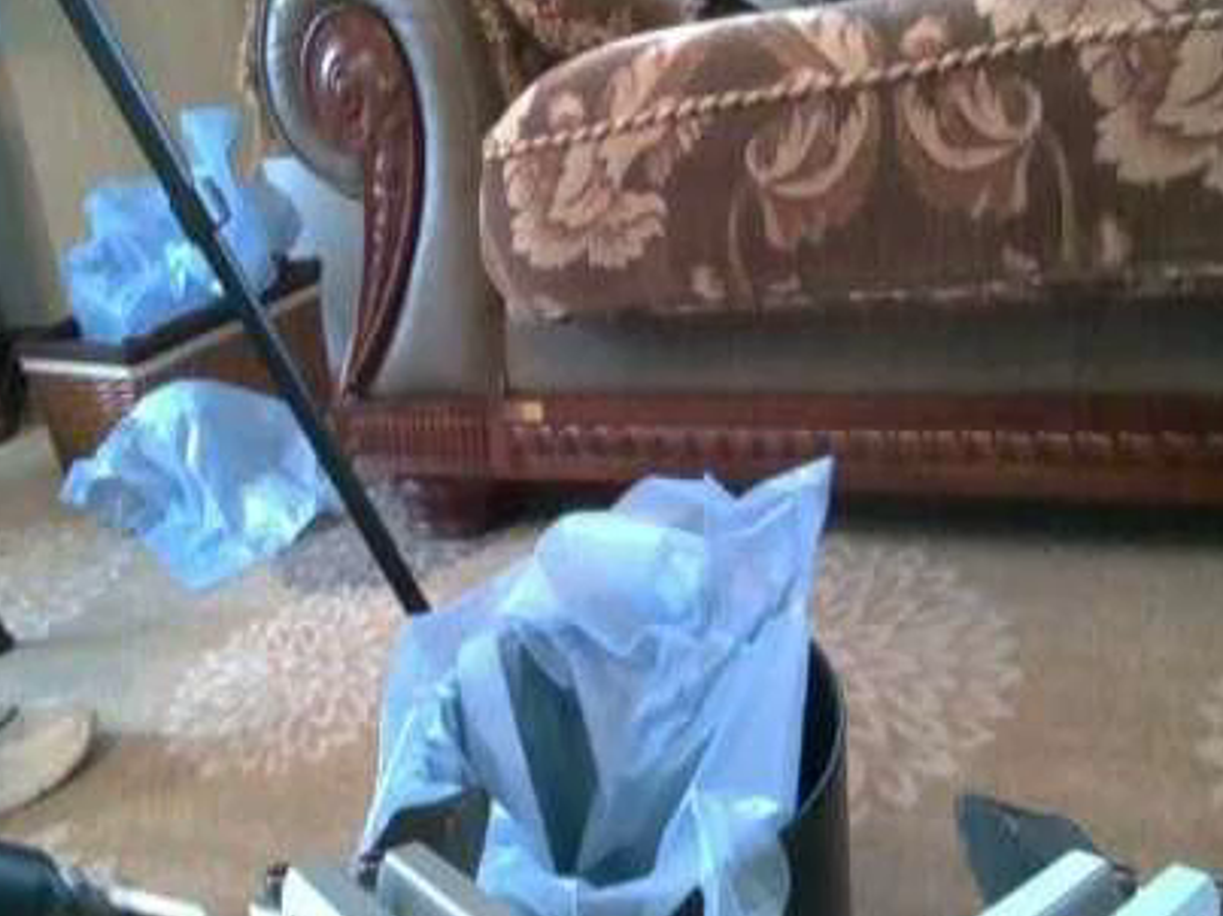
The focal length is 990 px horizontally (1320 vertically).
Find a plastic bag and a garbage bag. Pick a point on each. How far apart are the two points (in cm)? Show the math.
Plastic bag: at (207, 471), depth ~ 150.7 cm
Garbage bag: at (132, 274), depth ~ 165.2 cm
Offset in the image plane ~ 31.9 cm
Depth offset = 165.2 - 150.7 = 14.5 cm
Straight-line distance = sqrt(offset in the image plane**2 + depth offset**2) = sqrt(31.9**2 + 14.5**2) = 35.0 cm
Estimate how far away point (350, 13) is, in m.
1.191
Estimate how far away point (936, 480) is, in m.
1.093
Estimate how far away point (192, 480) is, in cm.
150.9
